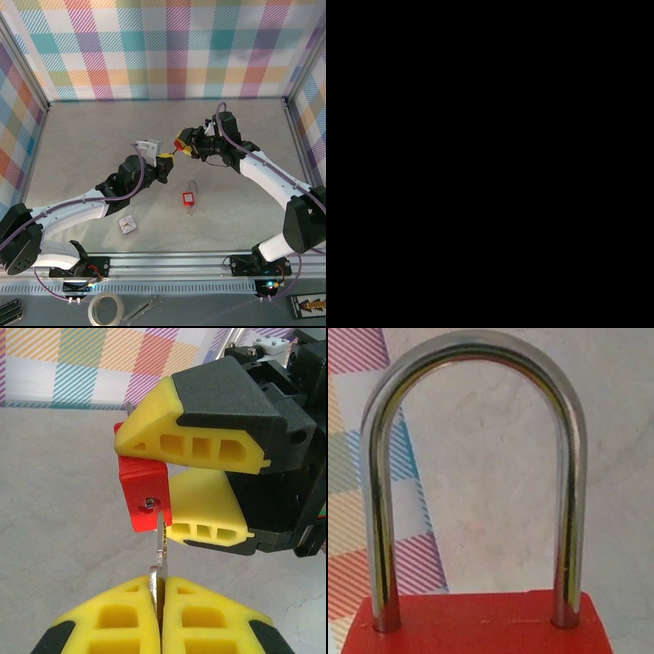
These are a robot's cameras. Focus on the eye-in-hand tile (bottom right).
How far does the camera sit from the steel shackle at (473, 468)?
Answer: Somewhere near 56.4 centimetres.
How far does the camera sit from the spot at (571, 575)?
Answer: Somewhere near 7.9 centimetres.
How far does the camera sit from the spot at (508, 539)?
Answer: Somewhere near 52.5 centimetres.
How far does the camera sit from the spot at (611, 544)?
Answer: Somewhere near 38.2 centimetres.
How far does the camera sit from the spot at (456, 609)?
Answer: Somewhere near 8.6 centimetres.
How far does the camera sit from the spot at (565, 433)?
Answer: Somewhere near 7.9 centimetres.
